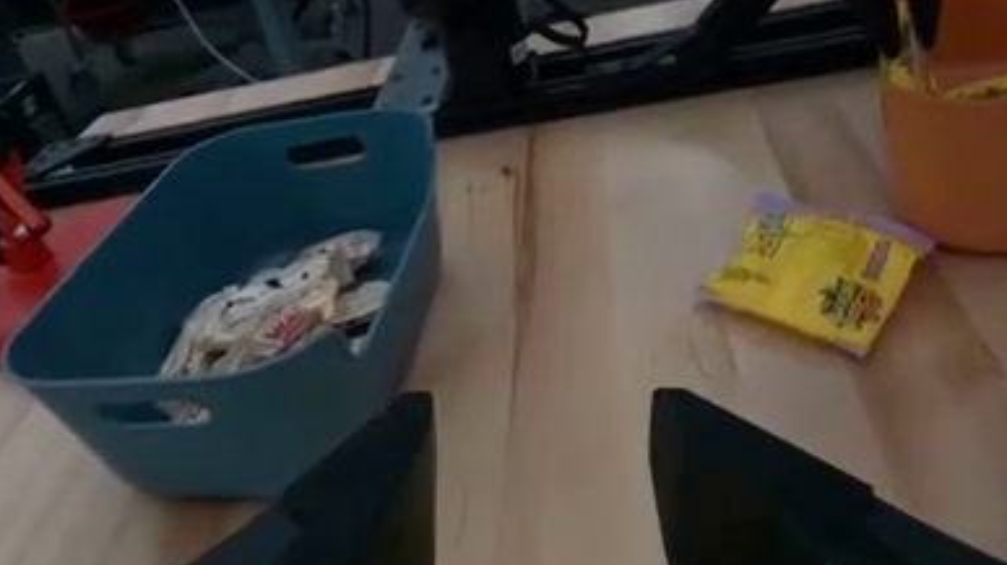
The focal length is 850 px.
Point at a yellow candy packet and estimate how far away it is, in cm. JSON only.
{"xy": [818, 274], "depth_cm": 35.0}
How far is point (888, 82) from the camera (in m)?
0.342
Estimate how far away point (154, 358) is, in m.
0.403
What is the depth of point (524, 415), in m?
0.346
